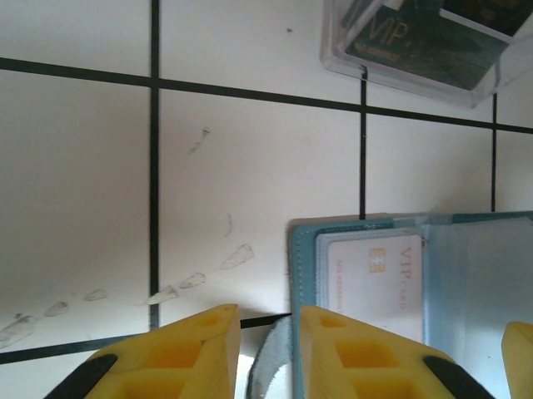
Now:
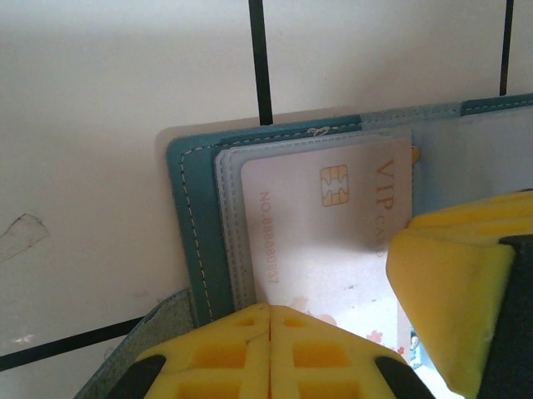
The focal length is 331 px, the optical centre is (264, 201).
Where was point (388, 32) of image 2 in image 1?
[427, 165]
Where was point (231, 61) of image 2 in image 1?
[349, 176]
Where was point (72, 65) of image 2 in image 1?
[280, 172]
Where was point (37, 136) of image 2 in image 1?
[259, 205]
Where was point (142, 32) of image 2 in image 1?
[312, 159]
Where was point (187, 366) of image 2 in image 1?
on the gripper
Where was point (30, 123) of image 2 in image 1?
[258, 198]
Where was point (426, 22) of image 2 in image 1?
[447, 161]
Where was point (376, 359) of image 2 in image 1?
on the gripper
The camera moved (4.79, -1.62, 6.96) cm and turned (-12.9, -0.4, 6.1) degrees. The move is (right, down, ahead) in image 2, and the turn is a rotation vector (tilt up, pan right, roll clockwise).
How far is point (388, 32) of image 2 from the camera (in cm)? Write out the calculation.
In image 1: (427, 165)
Lens distortion: small
Without the rotation = (427, 165) rotated by (12.9, 0.4, -6.1) degrees = (430, 67)
Shift in x = 430 - 388 = 42 px
Pixels from centre = 430 - 264 = 166 px
Depth = (focal length * move right - pixels from centre * move ahead) / shift = (331 * 4.79 - 166 * 6.96) / 42 = (1585.49 - 1155.36) / 42 = 430.13 / 42 = 10.2 cm
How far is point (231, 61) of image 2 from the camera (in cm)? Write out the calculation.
In image 1: (349, 176)
Lens distortion: small
Without the rotation = (349, 176) rotated by (12.9, 0.4, -6.1) degrees = (348, 89)
Shift in x = 348 - 231 = 117 px
Pixels from centre = 348 - 264 = 84 px
Depth = (focal length * move right - pixels from centre * move ahead) / shift = (331 * 4.79 - 84 * 6.96) / 117 = (1585.49 - 584.64) / 117 = 1000.85 / 117 = 8.6 cm
